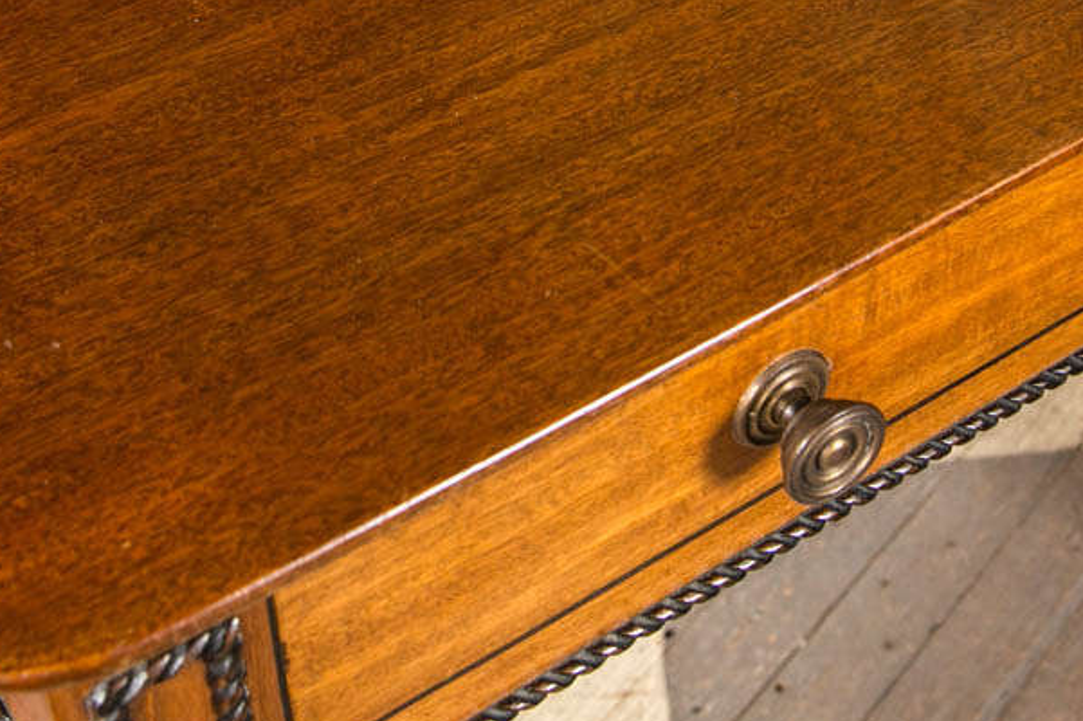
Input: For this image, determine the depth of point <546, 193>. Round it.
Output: 4 feet
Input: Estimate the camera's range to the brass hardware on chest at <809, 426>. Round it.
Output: 4 feet
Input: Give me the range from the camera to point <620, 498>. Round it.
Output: 4 feet
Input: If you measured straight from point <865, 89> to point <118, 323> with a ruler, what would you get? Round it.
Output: 1 foot
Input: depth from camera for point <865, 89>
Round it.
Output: 4 feet
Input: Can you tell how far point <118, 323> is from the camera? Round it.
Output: 4 feet
